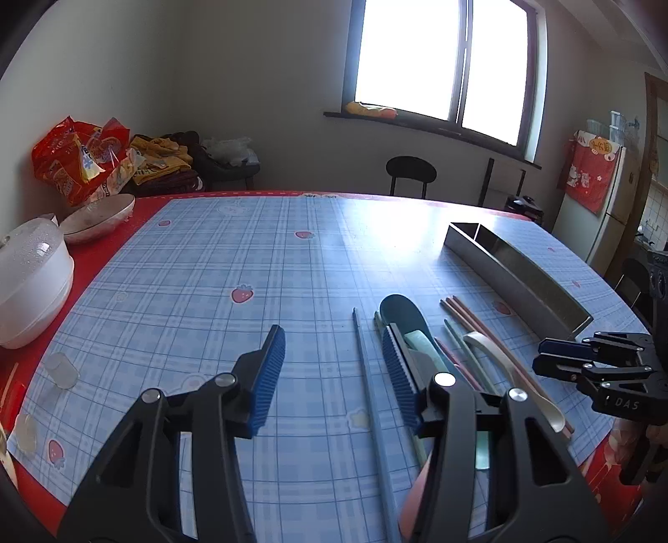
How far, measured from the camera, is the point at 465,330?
0.250 metres

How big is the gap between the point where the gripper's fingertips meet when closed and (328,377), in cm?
8.4

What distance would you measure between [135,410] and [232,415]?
0.032 m

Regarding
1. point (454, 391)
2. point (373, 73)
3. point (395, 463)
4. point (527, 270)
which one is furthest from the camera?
point (373, 73)

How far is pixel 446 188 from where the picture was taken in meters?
1.370

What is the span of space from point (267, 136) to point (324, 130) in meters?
0.277

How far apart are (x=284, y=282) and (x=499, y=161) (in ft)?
5.475

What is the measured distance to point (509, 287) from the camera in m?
0.288

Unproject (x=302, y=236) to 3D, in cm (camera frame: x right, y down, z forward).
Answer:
(-4.9, -4.9, 39.3)

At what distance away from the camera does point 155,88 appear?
0.689 m

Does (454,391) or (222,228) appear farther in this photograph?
(222,228)

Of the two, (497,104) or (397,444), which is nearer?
(397,444)

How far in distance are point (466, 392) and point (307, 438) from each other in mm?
129

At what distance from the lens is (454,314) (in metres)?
0.268

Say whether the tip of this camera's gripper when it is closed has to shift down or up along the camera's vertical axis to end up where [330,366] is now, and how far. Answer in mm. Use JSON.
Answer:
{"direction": "down", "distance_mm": 47}

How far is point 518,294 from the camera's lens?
273mm

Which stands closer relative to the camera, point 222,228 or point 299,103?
point 222,228

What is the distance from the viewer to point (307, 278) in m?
0.305

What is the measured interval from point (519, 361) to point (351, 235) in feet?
1.005

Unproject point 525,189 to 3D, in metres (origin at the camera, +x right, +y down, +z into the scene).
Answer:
(1.396, -0.571, 1.423)

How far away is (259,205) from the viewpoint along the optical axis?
0.491 metres

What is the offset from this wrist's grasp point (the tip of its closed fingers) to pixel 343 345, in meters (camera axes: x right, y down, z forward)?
(0.009, 0.035, 0.095)

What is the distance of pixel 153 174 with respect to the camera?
58.2 centimetres

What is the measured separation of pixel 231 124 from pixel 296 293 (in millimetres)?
1134

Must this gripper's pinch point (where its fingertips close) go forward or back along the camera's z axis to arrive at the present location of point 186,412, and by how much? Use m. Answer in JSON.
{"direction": "back", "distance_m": 0.068}

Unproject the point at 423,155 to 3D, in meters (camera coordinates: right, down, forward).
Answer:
(0.486, -0.615, 1.250)

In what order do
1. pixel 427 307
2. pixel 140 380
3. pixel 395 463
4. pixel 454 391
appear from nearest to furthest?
pixel 454 391 → pixel 395 463 → pixel 140 380 → pixel 427 307
